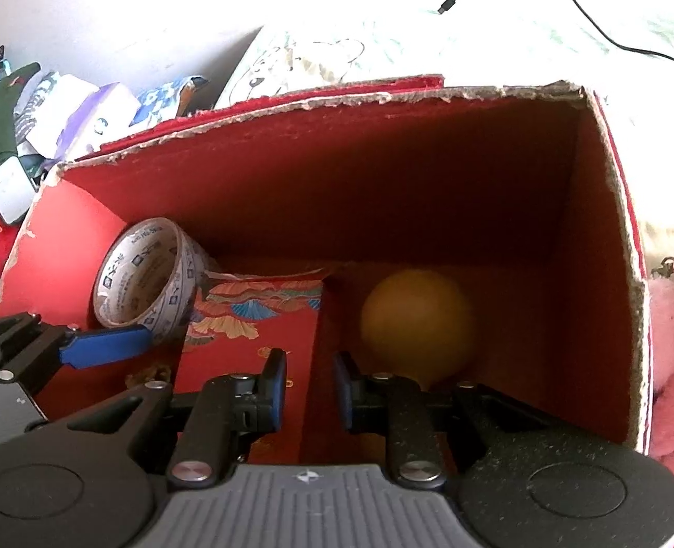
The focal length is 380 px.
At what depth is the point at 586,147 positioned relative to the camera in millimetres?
104

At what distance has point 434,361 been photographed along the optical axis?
16.5 cm

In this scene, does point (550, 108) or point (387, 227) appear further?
point (387, 227)

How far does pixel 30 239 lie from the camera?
189 mm

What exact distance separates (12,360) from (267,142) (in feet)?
0.478

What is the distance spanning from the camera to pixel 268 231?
231 mm

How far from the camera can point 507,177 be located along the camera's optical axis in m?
0.146

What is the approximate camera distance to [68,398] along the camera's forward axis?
0.194 metres

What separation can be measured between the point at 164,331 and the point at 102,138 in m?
0.380

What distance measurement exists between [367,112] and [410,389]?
96mm

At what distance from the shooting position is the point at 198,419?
2.81 inches

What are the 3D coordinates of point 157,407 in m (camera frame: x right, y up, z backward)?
(-0.039, -0.030, -0.076)

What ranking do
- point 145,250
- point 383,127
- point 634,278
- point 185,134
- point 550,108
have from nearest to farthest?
point 634,278, point 550,108, point 383,127, point 185,134, point 145,250

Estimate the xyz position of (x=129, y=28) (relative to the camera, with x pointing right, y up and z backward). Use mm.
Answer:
(-345, 418, -492)

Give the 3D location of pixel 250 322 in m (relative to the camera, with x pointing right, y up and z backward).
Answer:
(-0.045, -0.026, -0.200)

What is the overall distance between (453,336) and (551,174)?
80mm

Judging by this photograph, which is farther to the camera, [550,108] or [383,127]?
[383,127]

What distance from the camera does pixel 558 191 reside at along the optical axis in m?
0.143

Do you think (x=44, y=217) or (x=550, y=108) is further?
(x=44, y=217)

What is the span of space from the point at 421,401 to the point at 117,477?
2.55 inches

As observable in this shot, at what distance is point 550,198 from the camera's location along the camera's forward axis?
148 mm

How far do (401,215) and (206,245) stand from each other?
150mm

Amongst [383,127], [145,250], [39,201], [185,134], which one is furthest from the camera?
[145,250]
